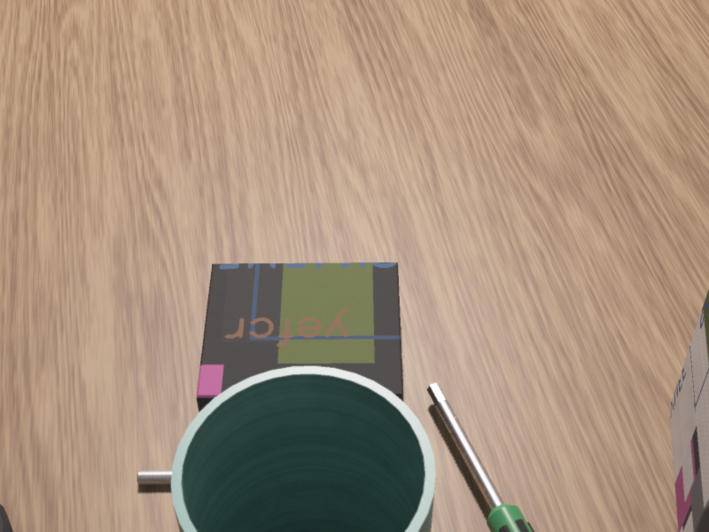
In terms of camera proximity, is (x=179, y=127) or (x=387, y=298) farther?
(x=179, y=127)

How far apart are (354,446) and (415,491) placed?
0.099 feet

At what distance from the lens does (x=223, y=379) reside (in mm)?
450

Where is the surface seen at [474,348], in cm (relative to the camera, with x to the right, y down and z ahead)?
(5.4, 3.7, 49.5)

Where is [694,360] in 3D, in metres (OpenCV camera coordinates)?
(0.133, 0.037, 0.430)

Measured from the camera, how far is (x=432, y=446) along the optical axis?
0.458 metres

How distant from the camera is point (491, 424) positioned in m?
0.466

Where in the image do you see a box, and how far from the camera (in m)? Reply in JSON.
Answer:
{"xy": [300, 323], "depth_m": 0.470}

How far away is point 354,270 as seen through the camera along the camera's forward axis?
491 millimetres

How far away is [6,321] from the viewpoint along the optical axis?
0.508m

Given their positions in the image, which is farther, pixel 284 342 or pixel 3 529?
pixel 284 342

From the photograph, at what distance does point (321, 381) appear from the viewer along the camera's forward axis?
1.153 ft

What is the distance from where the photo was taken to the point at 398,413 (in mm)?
341

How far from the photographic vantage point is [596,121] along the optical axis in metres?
0.605

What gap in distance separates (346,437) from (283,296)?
12.2 cm

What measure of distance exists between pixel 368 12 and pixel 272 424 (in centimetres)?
38.0

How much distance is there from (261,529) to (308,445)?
0.049 meters

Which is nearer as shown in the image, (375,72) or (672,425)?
(672,425)
